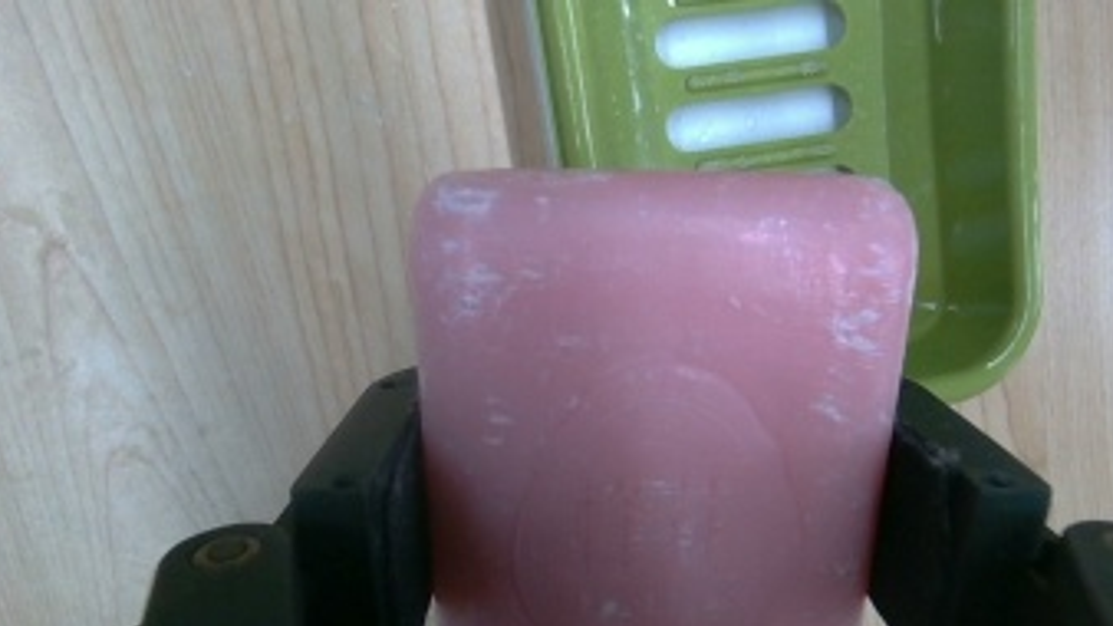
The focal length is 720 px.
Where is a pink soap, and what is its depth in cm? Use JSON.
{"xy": [663, 311], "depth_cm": 6.2}
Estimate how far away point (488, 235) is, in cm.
6.1
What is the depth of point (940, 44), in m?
0.146
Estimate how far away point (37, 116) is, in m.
0.146
